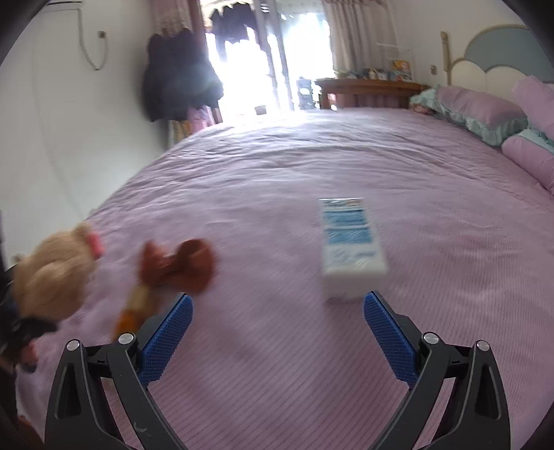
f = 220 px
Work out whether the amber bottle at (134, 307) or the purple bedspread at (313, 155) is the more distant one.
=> It would be the purple bedspread.
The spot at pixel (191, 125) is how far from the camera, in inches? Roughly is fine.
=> Roughly 75 inches.
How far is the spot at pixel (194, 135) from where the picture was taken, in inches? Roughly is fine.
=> The depth is 45 inches.
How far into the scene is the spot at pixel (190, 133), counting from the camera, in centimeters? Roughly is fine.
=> The depth is 193 centimeters.
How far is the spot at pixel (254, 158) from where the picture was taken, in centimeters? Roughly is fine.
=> Maybe 52 centimeters.
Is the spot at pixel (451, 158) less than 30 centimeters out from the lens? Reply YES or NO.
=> NO
